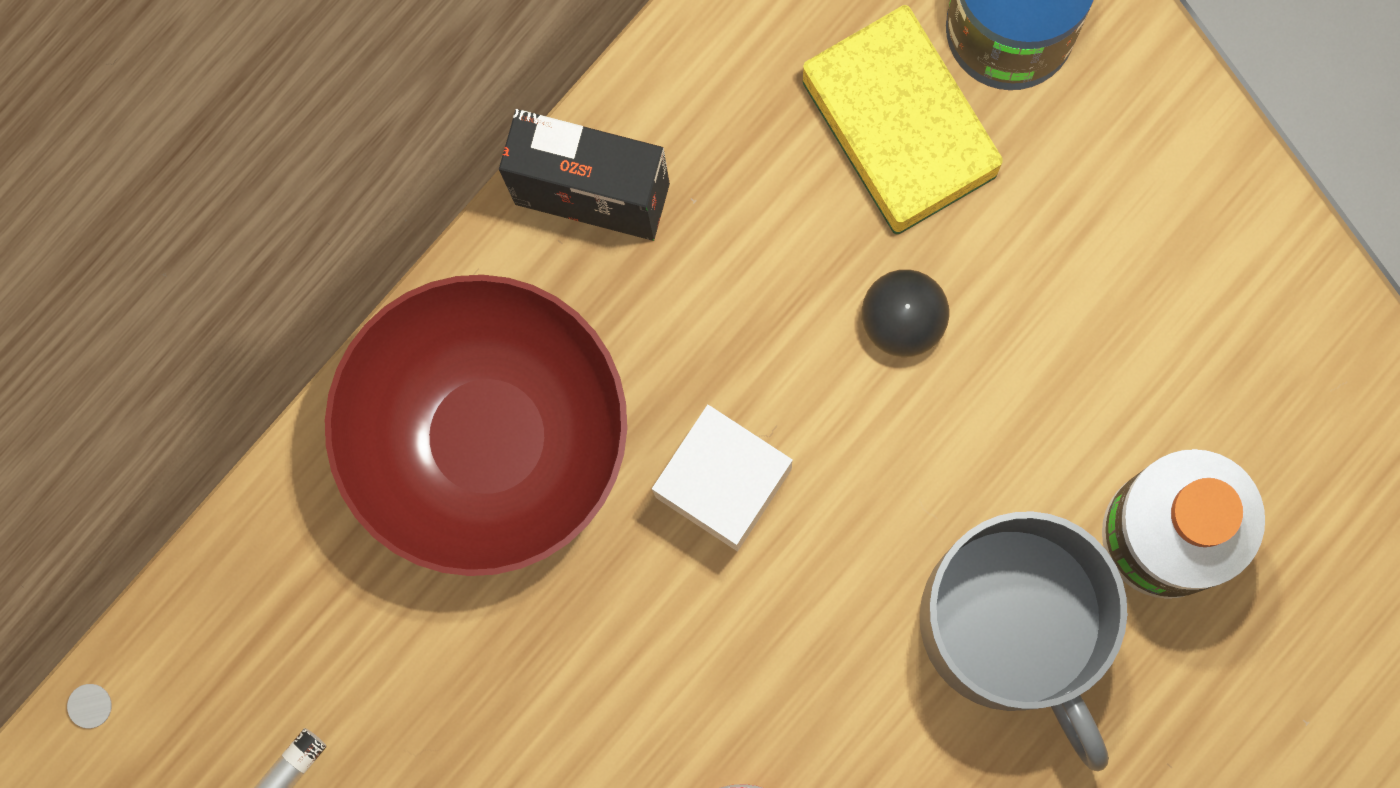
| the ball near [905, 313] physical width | 4 cm |
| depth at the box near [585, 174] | 128 cm |
